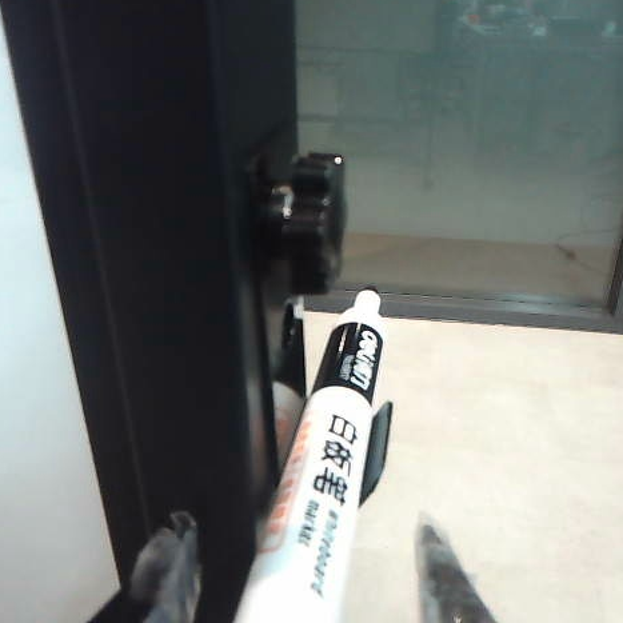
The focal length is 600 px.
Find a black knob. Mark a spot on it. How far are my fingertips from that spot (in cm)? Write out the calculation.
Where the fingertips would meet: at (307, 537), depth ≈ 9.6 cm
Black knob: at (307, 206), depth ≈ 8.4 cm
Forward = object depth − fingertip depth = 8.4 − 9.6 = -1.2 cm
Right of the fingertips ≈ 0.1 cm
Down from the fingertips ≈ -5.0 cm
Distance = √(forward² + right² + down²) = √((-1.2)² + 0.1² + (-5.0)²) = 5.1 cm
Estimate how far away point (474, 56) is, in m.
1.34
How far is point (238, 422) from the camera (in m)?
0.09
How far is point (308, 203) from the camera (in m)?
0.08
